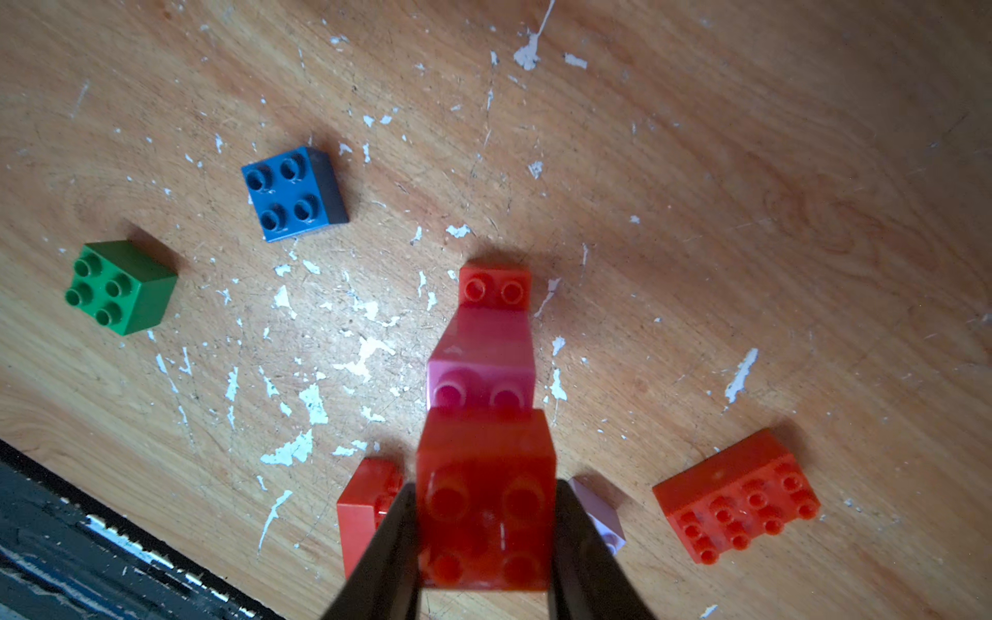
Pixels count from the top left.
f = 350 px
Would a gripper nudging the red studded plastic brick located at (731, 500) straight to the image's vertical midline push it right or left? Return JSON.
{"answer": "left"}
If a loop walks image rows from top to bottom, which of the green brick located at (122, 287) or the red studded plastic brick located at (731, 500) does it hit first? Return JSON.
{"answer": "the green brick"}
Is the horizontal gap from the red studded plastic brick located at (731, 500) to the right edge bigger than half the image width? Return JSON.
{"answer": "no"}
If a strip of tape covers one side edge of the picture far enough to hide the green brick located at (122, 287) but not the blue brick located at (291, 182), which edge is it on: left or right? Return JSON.
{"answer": "left"}
If a box is put right beside the blue brick located at (291, 182) on its right-hand side in the picture, is it horizontally closer to the green brick located at (122, 287) than the blue brick located at (291, 182) is? Return JSON.
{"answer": "no"}
